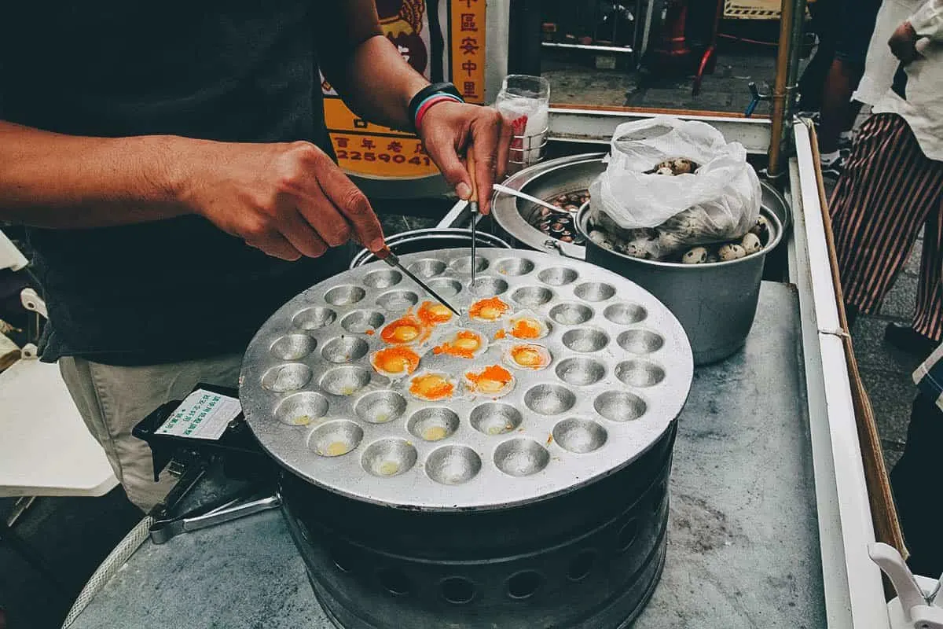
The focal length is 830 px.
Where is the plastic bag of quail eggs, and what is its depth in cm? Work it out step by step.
Location: (678, 188)
Endpoints: (600, 174), (759, 197)
Apparent span = √((759 − 600)² + (197 − 174)²) = 161 px
Real span ≈ 17.7 cm
Depth = focal length × real span / apparent span = 830 × 17.7 / 161 = 91.2 cm
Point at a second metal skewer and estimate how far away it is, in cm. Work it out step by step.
Location: (472, 207)
Endpoints: (471, 146), (472, 289)
Apparent span = √((472 − 471)² + (289 − 146)²) = 143 px
Real span ≈ 14.3 cm
Depth = focal length × real span / apparent span = 830 × 14.3 / 143 = 83.0 cm
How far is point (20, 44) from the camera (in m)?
0.692
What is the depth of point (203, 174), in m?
0.628
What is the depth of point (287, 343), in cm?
70.7
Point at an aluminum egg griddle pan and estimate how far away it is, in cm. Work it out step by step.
Location: (481, 434)
Endpoints: (240, 396), (692, 369)
Apparent span = √((692 − 240)² + (396 − 369)²) = 453 px
Real span ≈ 35.4 cm
Depth = focal length × real span / apparent span = 830 × 35.4 / 453 = 64.9 cm
